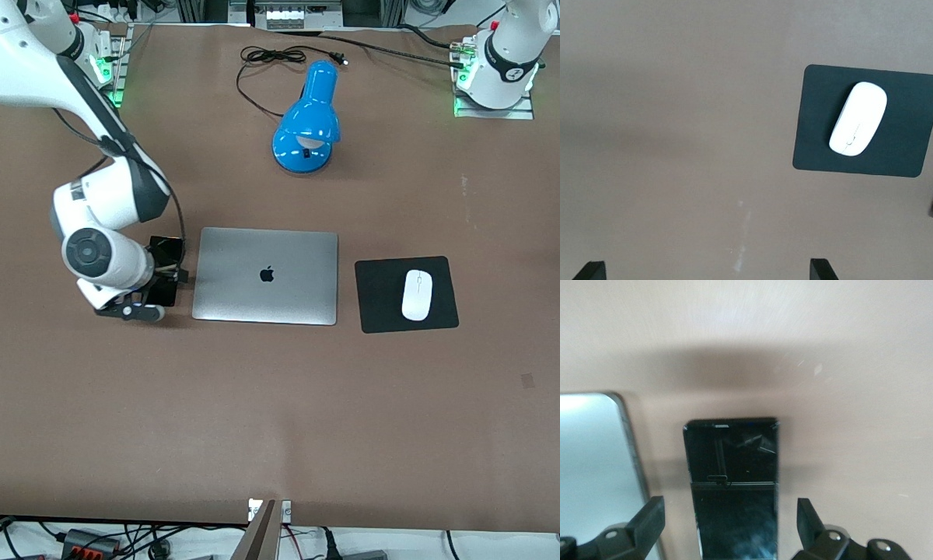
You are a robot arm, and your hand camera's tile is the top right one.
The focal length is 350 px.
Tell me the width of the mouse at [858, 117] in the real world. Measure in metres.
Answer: 0.058 metres
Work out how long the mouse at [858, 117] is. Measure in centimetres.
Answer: 11.0 centimetres
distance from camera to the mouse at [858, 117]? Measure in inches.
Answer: 19.5 inches
